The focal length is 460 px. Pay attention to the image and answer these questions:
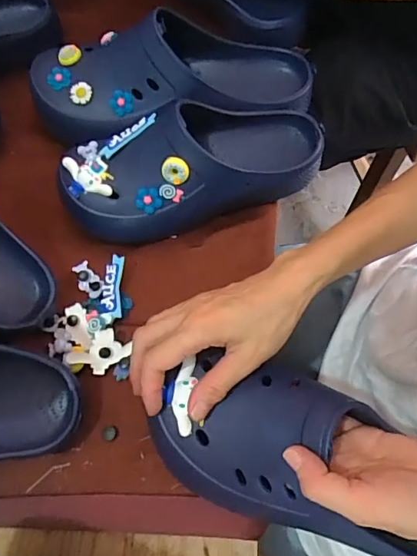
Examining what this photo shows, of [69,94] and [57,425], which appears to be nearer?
[57,425]

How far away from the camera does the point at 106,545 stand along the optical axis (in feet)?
1.24

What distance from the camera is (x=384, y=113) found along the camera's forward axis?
22.16 inches

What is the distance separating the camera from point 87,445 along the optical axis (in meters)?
0.41

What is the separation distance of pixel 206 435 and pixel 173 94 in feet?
1.08

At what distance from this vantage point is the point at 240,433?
1.090ft

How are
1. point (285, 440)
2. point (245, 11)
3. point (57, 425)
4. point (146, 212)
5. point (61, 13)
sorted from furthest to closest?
point (61, 13) > point (245, 11) > point (146, 212) > point (57, 425) > point (285, 440)

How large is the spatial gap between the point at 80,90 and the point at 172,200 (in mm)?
168

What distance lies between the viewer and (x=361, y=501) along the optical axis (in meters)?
0.27

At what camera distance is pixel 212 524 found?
373 millimetres

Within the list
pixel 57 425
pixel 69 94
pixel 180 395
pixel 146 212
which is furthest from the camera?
pixel 69 94

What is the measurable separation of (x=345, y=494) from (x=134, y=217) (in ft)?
0.96

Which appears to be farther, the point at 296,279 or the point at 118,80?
the point at 118,80

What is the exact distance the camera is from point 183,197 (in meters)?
0.43

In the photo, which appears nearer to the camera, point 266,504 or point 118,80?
point 266,504

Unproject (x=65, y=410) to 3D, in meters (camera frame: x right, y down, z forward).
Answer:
(-0.120, 0.111, 0.398)

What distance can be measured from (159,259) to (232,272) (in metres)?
0.07

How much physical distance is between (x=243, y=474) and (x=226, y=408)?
0.05 metres

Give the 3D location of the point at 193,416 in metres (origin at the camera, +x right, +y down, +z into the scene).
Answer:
(-0.010, 0.098, 0.331)

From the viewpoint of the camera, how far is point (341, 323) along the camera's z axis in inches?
19.61

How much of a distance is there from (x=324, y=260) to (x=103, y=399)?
0.755 ft

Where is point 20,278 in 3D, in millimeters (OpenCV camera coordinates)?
(-174, -1, 434)

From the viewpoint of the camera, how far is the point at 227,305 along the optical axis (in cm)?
32.6
